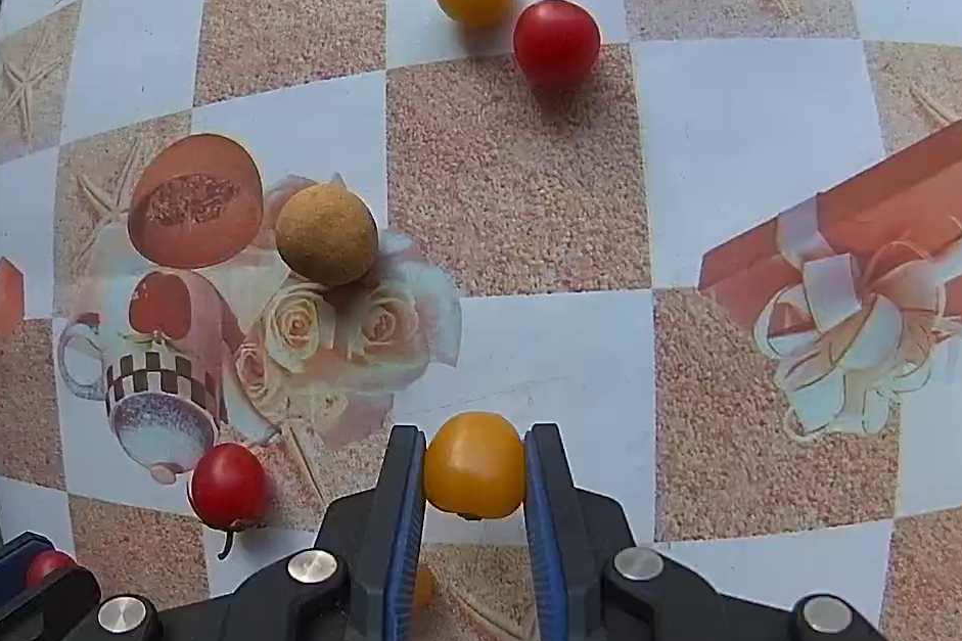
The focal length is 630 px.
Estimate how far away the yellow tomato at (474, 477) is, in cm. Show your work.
Real span ~ 2.1 cm
Opposite edges: (474, 411), (474, 519)
Span in pixels = 519 - 411 = 108 px
Depth = focal length * real span / span in pixels = 630 * 2.1 / 108 = 12.2 cm
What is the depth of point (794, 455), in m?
0.14
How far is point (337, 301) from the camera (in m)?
0.16
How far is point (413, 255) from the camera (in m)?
0.16
